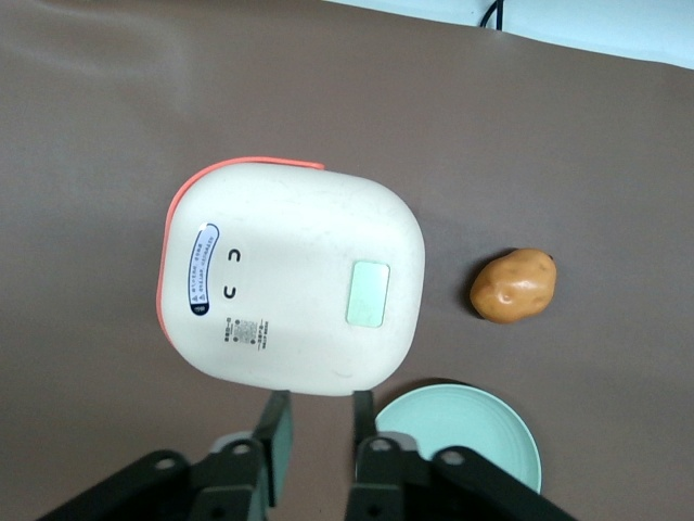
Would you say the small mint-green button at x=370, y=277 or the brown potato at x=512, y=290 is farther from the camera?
The brown potato is deeper.
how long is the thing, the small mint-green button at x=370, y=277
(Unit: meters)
I make the small mint-green button at x=370, y=277 about 0.044m.
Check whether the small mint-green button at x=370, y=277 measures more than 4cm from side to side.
Nope.
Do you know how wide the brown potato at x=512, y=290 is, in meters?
Maybe 0.089m.
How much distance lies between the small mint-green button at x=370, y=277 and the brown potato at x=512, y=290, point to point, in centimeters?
About 19.3cm apart.
